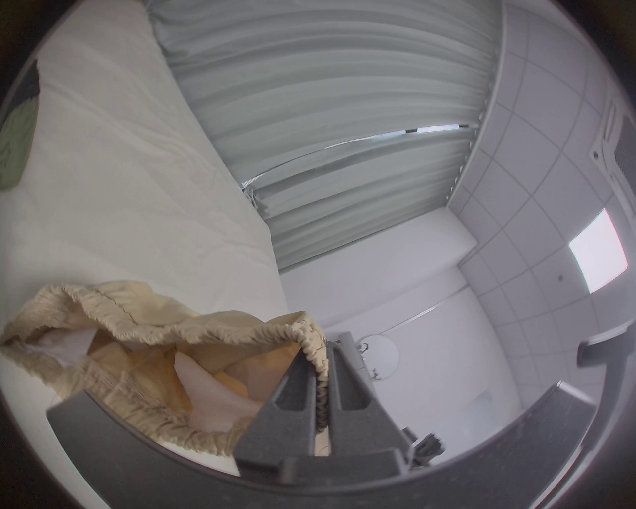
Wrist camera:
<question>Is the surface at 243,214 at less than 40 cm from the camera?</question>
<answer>no</answer>
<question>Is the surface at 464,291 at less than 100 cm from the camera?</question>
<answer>no</answer>
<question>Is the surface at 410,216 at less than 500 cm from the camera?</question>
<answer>yes</answer>
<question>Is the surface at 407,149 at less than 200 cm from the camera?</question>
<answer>yes</answer>
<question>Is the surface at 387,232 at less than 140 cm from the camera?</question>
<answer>no</answer>
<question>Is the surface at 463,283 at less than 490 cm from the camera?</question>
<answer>yes</answer>
